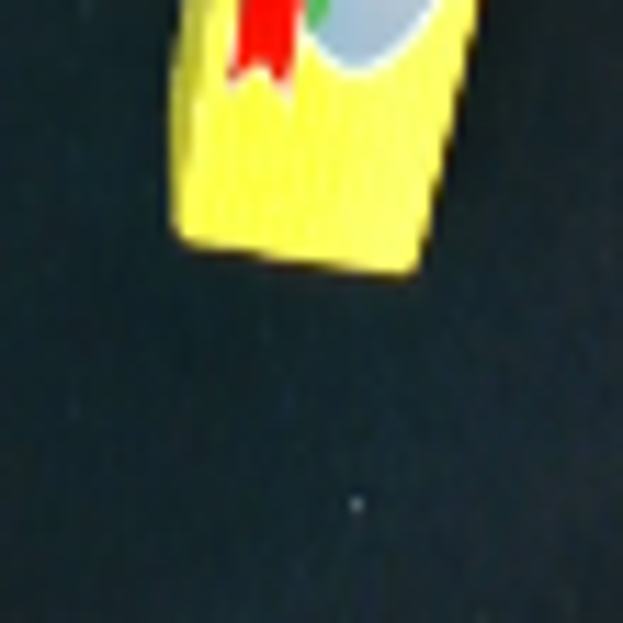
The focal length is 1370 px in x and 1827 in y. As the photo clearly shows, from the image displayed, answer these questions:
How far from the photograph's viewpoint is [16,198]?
0.206 metres

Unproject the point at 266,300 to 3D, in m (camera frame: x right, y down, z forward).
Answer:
(-0.007, -0.001, 0.217)

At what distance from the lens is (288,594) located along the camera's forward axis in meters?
0.244

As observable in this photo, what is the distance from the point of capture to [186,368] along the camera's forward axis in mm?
222

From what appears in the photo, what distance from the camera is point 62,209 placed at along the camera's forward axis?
208 mm

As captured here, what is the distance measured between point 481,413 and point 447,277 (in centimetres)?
2.0

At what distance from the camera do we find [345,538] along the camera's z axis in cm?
23.9

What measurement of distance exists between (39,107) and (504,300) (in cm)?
7.5

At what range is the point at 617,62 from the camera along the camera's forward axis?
20.2 centimetres

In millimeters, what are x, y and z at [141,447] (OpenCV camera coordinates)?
(-28, 17, 229)

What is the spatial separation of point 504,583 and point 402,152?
7.9 cm

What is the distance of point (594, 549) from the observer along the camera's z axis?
241 mm

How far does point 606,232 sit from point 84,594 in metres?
0.100

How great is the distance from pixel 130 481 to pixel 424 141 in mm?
76

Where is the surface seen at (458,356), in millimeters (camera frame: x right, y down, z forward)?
(23, 5, 223)

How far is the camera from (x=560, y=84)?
0.204m

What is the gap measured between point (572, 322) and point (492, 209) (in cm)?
2.0

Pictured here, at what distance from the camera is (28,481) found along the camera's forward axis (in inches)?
9.12
